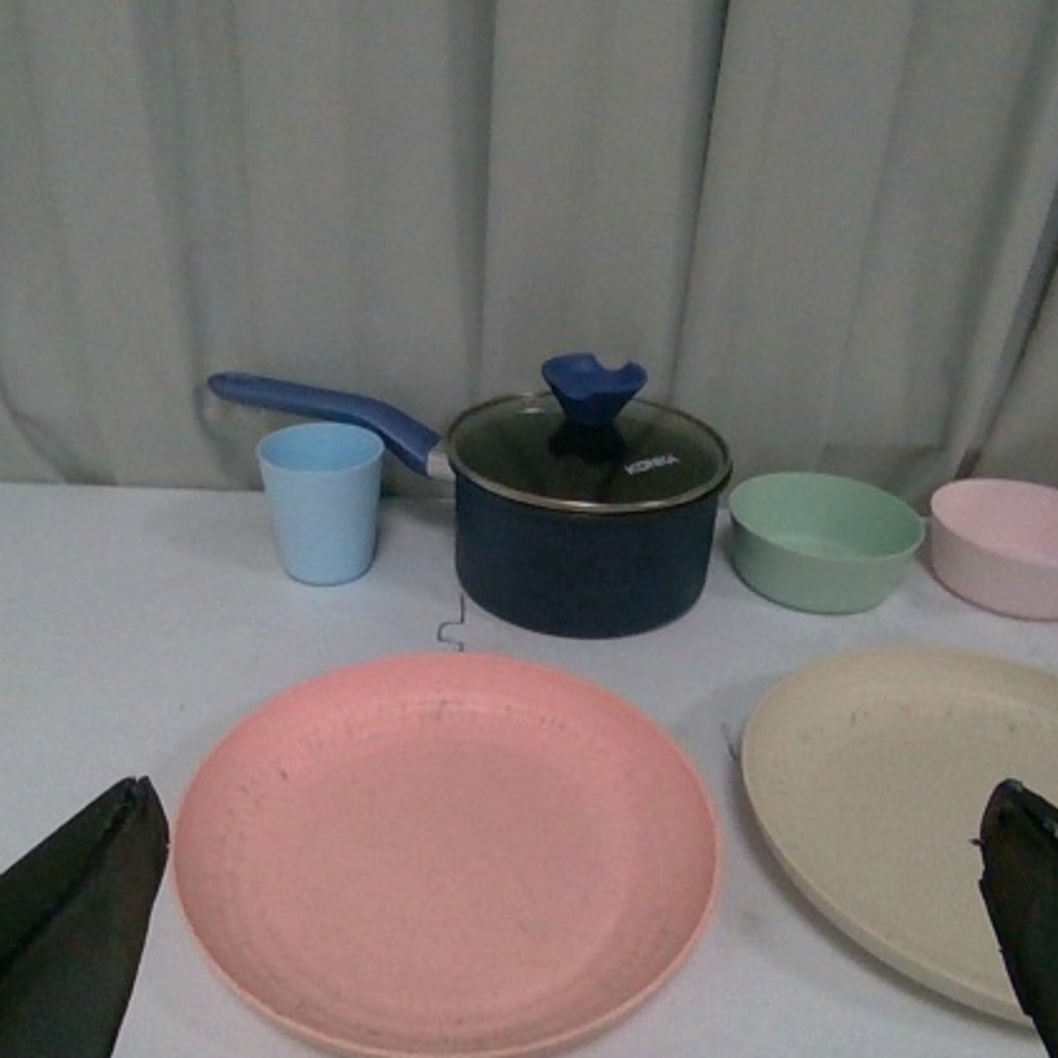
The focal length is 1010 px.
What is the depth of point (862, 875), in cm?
42.7
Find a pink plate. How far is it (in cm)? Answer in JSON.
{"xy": [447, 857], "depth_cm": 43.5}
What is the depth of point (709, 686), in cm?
55.2
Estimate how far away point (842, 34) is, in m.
0.533
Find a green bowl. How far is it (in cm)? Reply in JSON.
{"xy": [850, 537], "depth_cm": 66.9}
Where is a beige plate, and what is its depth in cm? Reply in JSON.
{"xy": [877, 751], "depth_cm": 49.6}
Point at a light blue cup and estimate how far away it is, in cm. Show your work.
Pixel: (318, 467)
Opposite edges: (319, 424), (319, 583)
Apparent span = 583 - 424 = 159 px
Physical span ≈ 10.2 cm
Depth = focal length × physical span / apparent span = 1010 × 10.2 / 159 = 64.8 cm
